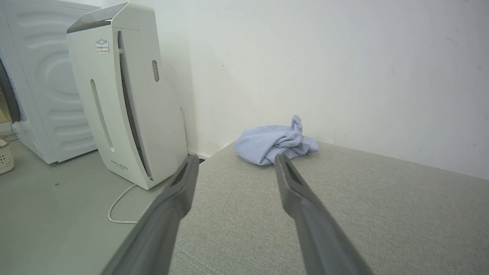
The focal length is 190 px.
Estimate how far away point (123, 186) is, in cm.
99.3
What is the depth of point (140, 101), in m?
0.77
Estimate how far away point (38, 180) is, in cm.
101.9
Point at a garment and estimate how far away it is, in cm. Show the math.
Location: (264, 141)
Edge pixels: (236, 152), (301, 134)
Apparent size = √((301 - 236)² + (152 - 134)²) = 67 px
True size ≈ 16.1 cm
Depth = focal length · true size / apparent size = 190 · 16.1 / 67 = 45.7 cm
